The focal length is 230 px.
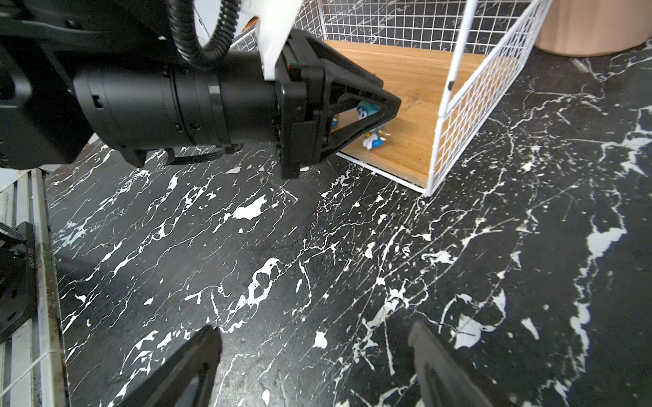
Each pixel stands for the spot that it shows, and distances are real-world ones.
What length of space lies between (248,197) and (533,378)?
26.8 cm

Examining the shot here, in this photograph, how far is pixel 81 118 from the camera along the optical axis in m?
0.125

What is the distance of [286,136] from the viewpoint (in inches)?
5.22

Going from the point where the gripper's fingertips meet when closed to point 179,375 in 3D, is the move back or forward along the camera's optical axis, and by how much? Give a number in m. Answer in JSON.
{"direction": "back", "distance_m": 0.029}

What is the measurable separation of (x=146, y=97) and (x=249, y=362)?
17.8 cm

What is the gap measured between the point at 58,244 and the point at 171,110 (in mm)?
367

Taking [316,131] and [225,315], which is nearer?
[316,131]

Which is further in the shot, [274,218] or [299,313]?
[274,218]

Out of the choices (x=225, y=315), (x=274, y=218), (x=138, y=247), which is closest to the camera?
(x=225, y=315)

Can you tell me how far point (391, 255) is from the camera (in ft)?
0.618

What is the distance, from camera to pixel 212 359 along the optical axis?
0.285ft

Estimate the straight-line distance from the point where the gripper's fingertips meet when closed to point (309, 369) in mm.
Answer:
88

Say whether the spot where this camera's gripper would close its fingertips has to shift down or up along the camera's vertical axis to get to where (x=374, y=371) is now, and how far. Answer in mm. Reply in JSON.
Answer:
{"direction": "down", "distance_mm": 52}

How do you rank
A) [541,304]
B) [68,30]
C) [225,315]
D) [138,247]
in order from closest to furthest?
[68,30], [541,304], [225,315], [138,247]

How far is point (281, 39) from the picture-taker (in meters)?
0.118

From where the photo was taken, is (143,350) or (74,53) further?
(143,350)

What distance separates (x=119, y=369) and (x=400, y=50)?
46.8cm

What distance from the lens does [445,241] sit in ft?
0.600

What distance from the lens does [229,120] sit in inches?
5.25

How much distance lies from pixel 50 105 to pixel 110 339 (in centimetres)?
21.1

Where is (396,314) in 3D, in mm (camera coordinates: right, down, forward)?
(58, 73, 165)

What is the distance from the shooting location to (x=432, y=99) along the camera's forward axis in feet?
0.833

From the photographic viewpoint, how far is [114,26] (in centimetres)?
9.5

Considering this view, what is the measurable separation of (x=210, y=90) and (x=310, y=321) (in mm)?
162

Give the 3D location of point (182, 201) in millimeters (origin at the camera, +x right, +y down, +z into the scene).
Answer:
(-176, -6, 299)

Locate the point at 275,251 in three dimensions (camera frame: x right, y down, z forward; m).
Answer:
(-0.040, 0.041, 0.221)

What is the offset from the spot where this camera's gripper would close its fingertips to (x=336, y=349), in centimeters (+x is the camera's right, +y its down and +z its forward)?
(1.3, 4.6, 6.8)
